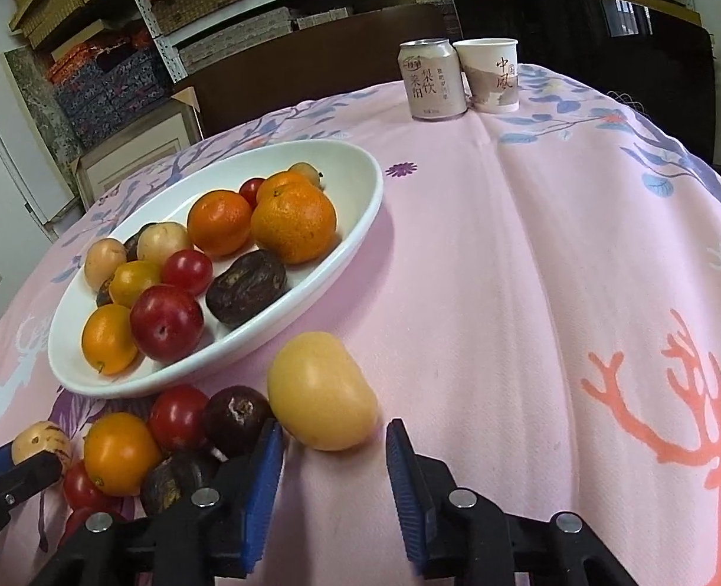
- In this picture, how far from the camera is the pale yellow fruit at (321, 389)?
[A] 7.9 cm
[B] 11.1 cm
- [B]
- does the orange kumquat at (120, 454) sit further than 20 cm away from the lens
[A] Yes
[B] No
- [B]
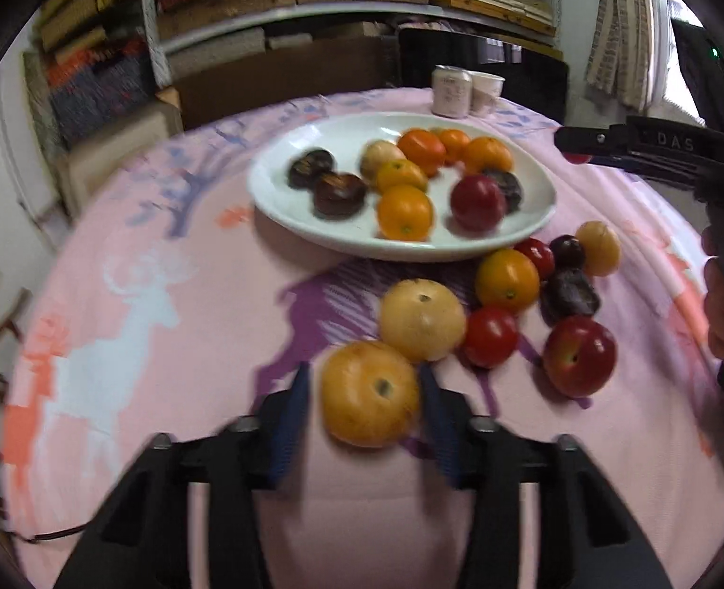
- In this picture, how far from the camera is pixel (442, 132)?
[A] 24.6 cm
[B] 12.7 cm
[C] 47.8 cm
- [A]
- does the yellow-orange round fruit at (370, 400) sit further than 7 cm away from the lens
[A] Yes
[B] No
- [A]
